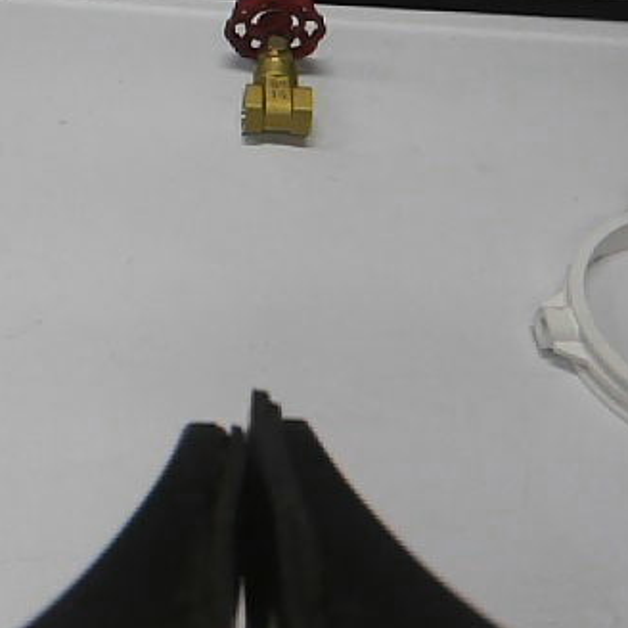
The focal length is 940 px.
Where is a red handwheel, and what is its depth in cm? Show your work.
Position in the image: (274, 20)
Edges: (226, 22), (324, 22)
Apparent span = 324 - 226 = 98 px
Actual span ≈ 5.0 cm
Depth = focal length * actual span / apparent span = 940 * 5.0 / 98 = 48.0 cm
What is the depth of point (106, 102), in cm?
47.7
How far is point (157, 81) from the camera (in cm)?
49.0
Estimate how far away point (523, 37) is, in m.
0.54
